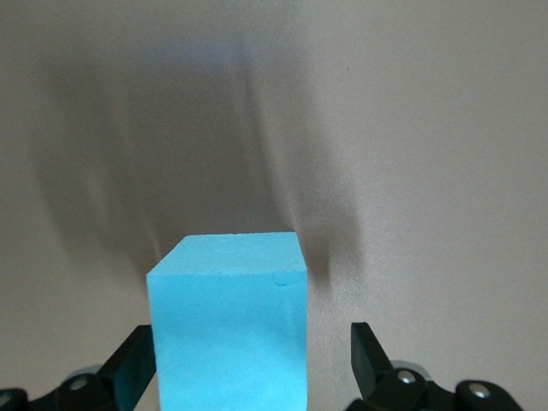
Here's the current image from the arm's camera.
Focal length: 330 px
<question>Not the pixel distance, the real one: how far is pixel <334, 27> from pixel <320, 61> in cm?</question>
<answer>1.7 centimeters</answer>
<question>How far would I have to move to get from pixel <207, 18> to pixel <403, 68> in a straight line in cm?</question>
<answer>9.9 centimeters</answer>
<question>Give me the depth of pixel <246, 291>. Report lengths in cm.</question>
<answer>11.6 centimeters</answer>
<question>How far does pixel <320, 61> lie from the point of view of this shot in cm?</question>
<answer>16.2 centimeters</answer>
<question>depth of pixel <33, 68>
Report lengths in cm.</question>
<answer>15.9 centimeters</answer>
<question>What's the as-the-crow-flies distance from pixel <246, 291> to pixel <33, 68> in cm?</question>
<answer>15.1 centimeters</answer>
